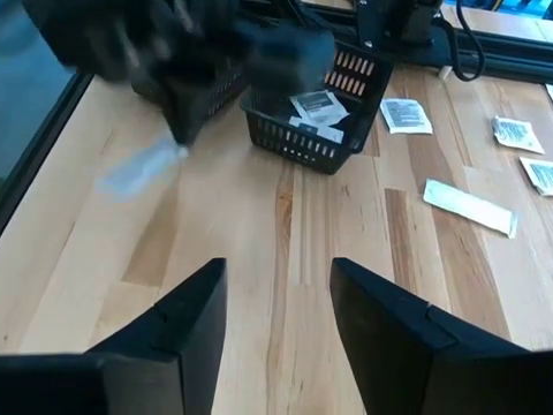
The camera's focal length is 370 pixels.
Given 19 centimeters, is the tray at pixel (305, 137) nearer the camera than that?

No.

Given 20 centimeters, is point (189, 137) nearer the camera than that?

No.

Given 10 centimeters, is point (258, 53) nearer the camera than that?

No.

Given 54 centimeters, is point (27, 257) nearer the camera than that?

Yes.

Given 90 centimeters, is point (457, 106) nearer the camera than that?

Yes.

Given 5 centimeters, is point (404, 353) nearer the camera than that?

No.

